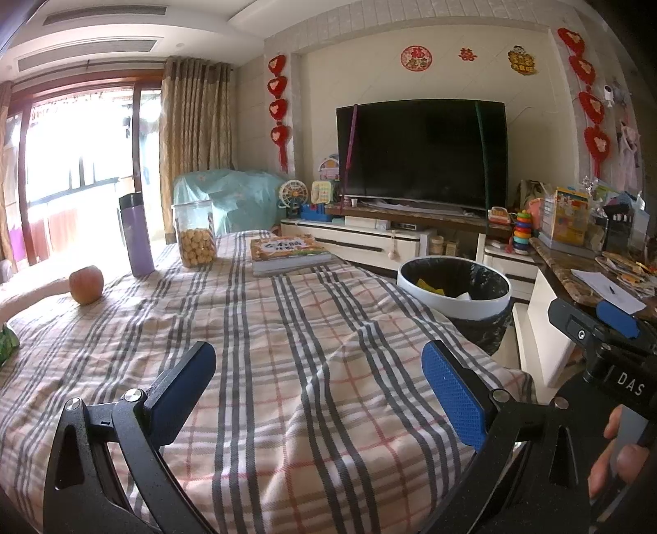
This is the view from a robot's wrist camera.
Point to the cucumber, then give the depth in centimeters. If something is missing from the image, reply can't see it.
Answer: can't see it
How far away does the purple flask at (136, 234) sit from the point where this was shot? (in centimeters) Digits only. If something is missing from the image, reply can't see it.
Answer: 48.0
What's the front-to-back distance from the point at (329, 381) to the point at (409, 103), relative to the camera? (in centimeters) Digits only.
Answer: 110.2
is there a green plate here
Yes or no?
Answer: No
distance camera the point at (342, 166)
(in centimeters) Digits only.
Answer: 180.0
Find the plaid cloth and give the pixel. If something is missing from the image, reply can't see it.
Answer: (288, 370)
